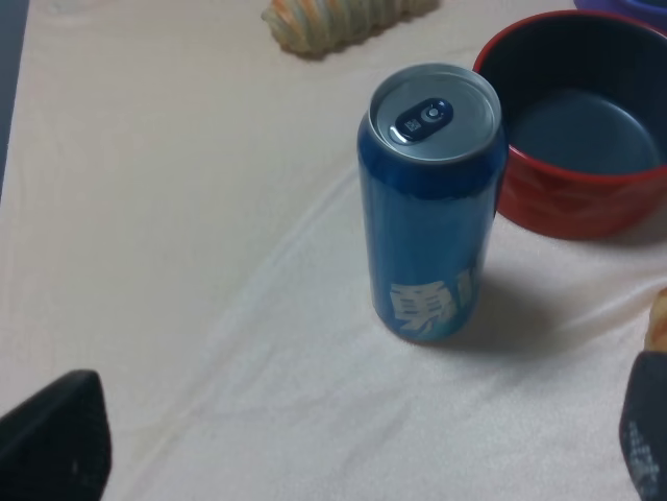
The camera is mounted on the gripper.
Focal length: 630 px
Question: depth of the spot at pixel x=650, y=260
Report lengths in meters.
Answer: 0.407

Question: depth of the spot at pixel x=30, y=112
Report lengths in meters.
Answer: 0.515

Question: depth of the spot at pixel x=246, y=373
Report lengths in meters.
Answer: 0.384

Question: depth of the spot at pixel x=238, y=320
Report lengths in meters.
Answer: 0.403

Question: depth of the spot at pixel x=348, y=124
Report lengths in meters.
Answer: 0.485

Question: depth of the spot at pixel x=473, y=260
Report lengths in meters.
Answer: 0.320

